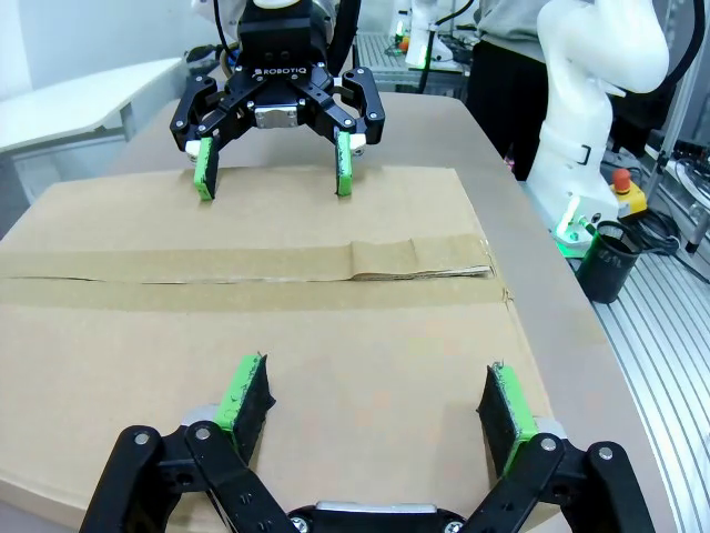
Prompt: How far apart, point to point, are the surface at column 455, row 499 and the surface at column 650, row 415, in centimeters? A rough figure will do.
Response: 44 cm

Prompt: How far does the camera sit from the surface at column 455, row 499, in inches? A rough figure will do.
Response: 5 in

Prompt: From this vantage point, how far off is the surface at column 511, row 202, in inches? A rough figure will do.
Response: 18 in

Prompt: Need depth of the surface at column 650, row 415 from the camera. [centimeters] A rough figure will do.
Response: 38 cm

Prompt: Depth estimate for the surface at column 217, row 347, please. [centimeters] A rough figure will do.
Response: 16 cm

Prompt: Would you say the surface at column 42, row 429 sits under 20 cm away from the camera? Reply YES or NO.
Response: YES

